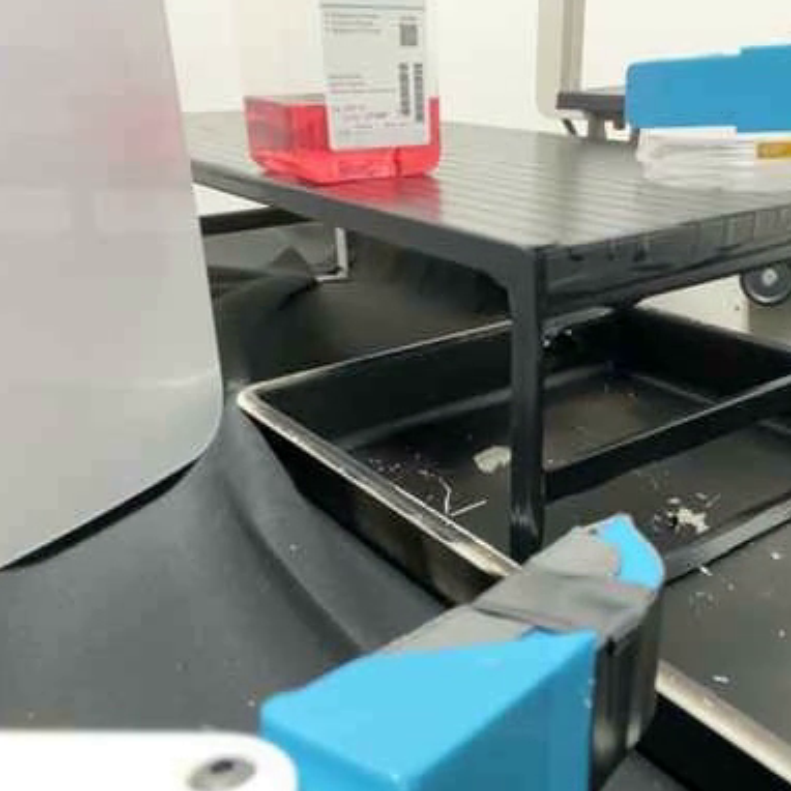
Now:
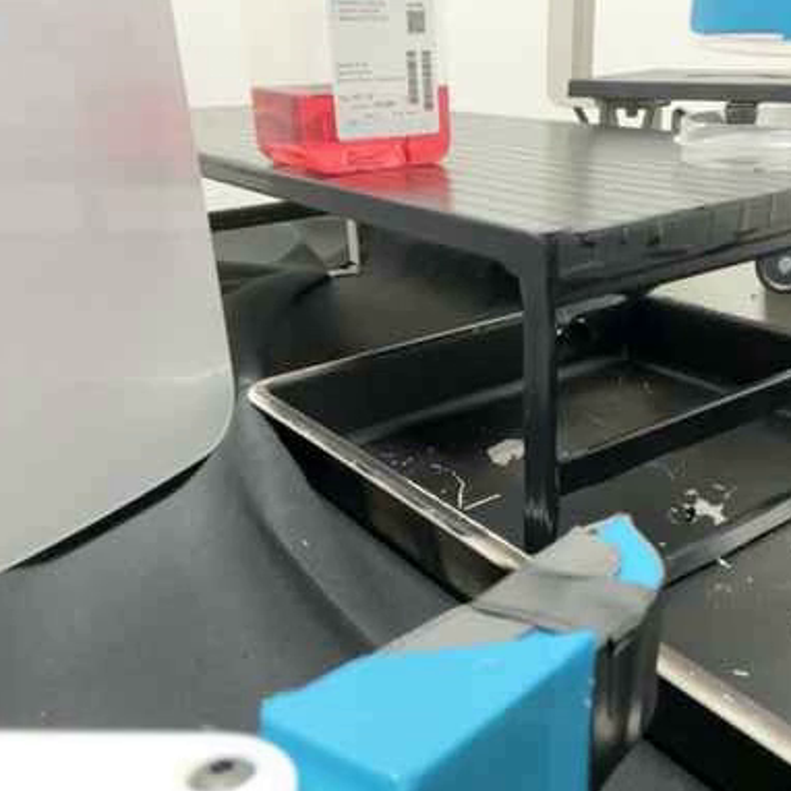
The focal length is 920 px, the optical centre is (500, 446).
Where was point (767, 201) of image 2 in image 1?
[750, 217]
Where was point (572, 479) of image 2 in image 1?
[558, 487]
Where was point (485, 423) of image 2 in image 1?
[472, 430]
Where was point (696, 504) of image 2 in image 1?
[679, 512]
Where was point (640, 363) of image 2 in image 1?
[626, 373]
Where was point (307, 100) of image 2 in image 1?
[300, 109]
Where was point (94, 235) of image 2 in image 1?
[86, 239]
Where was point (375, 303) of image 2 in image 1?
[363, 309]
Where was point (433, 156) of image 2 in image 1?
[424, 167]
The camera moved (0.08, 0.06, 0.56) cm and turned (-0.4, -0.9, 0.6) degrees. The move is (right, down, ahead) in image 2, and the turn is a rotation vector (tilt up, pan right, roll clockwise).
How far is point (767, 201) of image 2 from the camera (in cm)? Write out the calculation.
Match in image 1: (750, 217)
Lens distortion: small
Corrected for the turn = (750, 217) rotated by (0.4, 0.9, -0.6) degrees = (764, 206)
Parallax in y = 206 − 201 = 5 px, too small to triangulate
Depth ≈ 33.7 cm
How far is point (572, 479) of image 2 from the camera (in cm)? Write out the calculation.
Match in image 1: (558, 487)
Lens distortion: small
Corrected for the turn = (558, 487) rotated by (0.4, 0.9, -0.6) degrees = (573, 480)
Parallax in x = 573 − 572 = 1 px, too small to triangulate
Depth ≈ 33.2 cm
